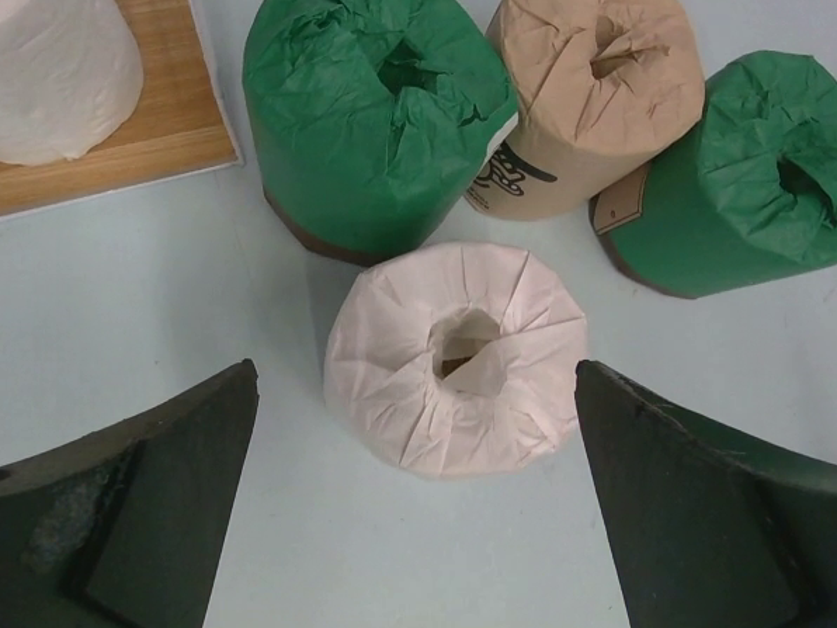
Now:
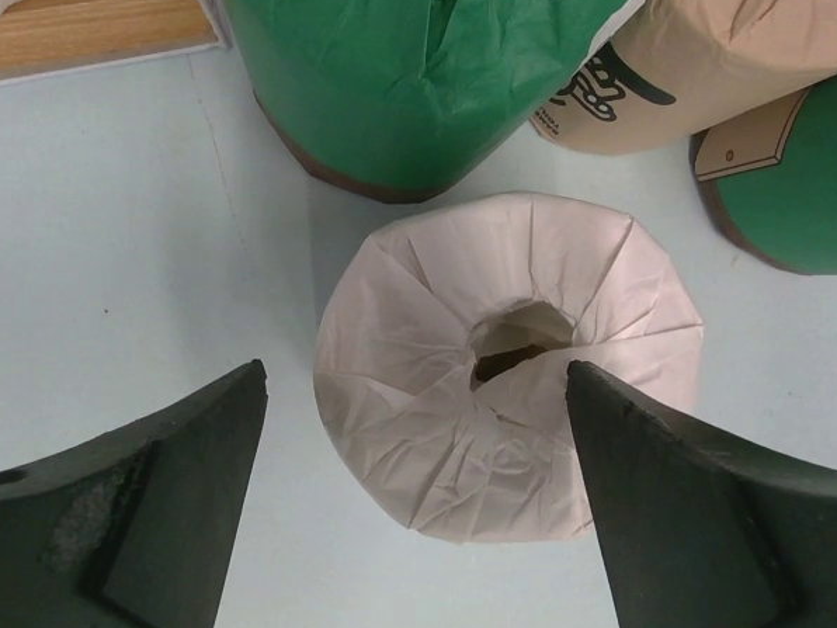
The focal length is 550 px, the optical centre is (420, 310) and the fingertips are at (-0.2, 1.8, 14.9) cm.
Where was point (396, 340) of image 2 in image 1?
[381, 337]
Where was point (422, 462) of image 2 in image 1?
[404, 418]
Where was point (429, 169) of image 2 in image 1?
[396, 236]
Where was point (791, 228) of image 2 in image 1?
[662, 261]
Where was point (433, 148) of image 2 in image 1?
[397, 220]
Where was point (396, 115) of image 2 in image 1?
[372, 199]
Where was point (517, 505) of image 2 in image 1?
[472, 446]
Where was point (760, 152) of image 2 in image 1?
[629, 209]
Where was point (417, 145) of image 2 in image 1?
[386, 219]
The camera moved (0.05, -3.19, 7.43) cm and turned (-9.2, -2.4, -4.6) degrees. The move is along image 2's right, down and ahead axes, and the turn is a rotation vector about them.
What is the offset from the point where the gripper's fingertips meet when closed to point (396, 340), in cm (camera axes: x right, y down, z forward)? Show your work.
Match in image 1: (381, 337)
Lens distortion: small
Corrected for the turn = (381, 337) rotated by (9.2, 2.4, 4.6) degrees = (405, 246)
Parallax in y = 246 - 340 = -94 px
Pixels from centre = 246 - 310 = -64 px
Depth = (focal length × move down - pixels from centre × move ahead) / parallax = (550 × (-3.19) - (-64) × 7.43) / (-94) = (-1754.5 - (-475.52)) / (-94) = -1278.98 / (-94) = 13.6 cm
Right of the camera = (x - centre x) × depth / focal length = (396 - 420) × 13.6 / 550 = -0.6 cm
Down from the camera = (y - centre y) × depth / focal length = (340 - 310) × 13.6 / 550 = 0.7 cm
Offset = (right, down, depth) - fingertips = (-0.6, 0.7, 13.6) - (-0.2, 1.8, 14.9) = (-0.4, -1.1, -1.3) cm
Is that point where the fingertips would close? maybe
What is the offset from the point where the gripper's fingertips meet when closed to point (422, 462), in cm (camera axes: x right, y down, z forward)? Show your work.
Match in image 1: (404, 418)
Lens distortion: small
Corrected for the turn = (404, 418) rotated by (9.2, 2.4, 4.6) degrees = (422, 328)
Parallax in y = 328 - 462 = -134 px
Pixels from centre = 328 - 310 = 18 px
Depth = (focal length × move down - pixels from centre × move ahead) / parallax = (550 × (-3.19) - 18 × 7.43) / (-134) = (-1754.5 - 133.74) / (-134) = -1888.24 / (-134) = 14.1 cm
Right of the camera = (x - centre x) × depth / focal length = (422 - 420) × 14.1 / 550 = 0.1 cm
Down from the camera = (y - centre y) × depth / focal length = (462 - 310) × 14.1 / 550 = 3.9 cm
Offset = (right, down, depth) - fingertips = (0.1, 3.9, 14.1) - (-0.2, 1.8, 14.9) = (0.3, 2.1, -0.8) cm
Is that point where the fingertips would close? yes
